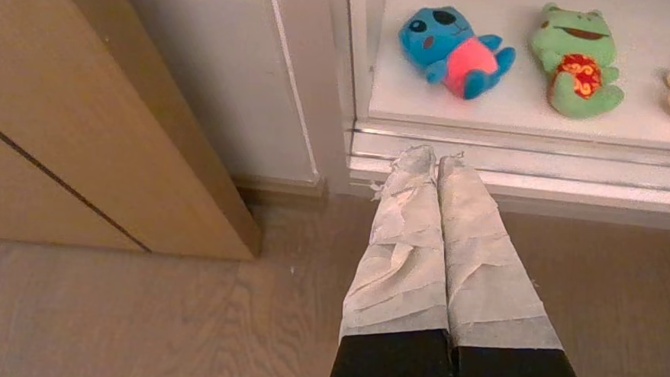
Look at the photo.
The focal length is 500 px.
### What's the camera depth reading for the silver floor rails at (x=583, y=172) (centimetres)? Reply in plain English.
That's 72.9 cm.

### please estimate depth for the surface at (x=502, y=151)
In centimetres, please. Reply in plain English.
The camera is 75.4 cm from the surface at (x=502, y=151).

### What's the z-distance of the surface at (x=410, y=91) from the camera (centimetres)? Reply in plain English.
It's roughly 79.7 cm from the lens.

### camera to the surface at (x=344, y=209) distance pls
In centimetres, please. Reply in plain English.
Depth: 80.9 cm.

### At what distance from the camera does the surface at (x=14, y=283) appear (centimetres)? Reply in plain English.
The depth is 79.0 cm.

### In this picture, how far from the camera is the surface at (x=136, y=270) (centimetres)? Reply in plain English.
It's roughly 78.6 cm from the lens.

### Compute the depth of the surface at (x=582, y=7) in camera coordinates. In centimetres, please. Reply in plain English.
85.4 cm.

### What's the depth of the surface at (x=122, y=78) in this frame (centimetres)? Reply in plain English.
The camera is 35.5 cm from the surface at (x=122, y=78).

